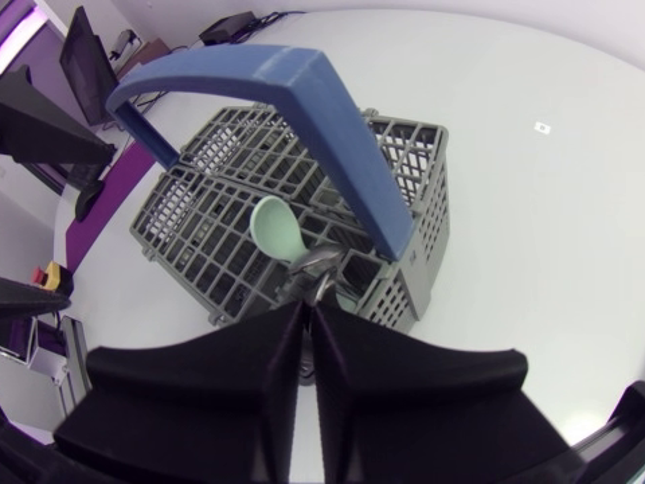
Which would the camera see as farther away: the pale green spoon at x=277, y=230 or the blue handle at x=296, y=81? the pale green spoon
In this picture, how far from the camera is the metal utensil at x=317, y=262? 12.5 centimetres
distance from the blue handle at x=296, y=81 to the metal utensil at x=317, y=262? 7.7 centimetres
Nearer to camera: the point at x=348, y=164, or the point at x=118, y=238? the point at x=348, y=164
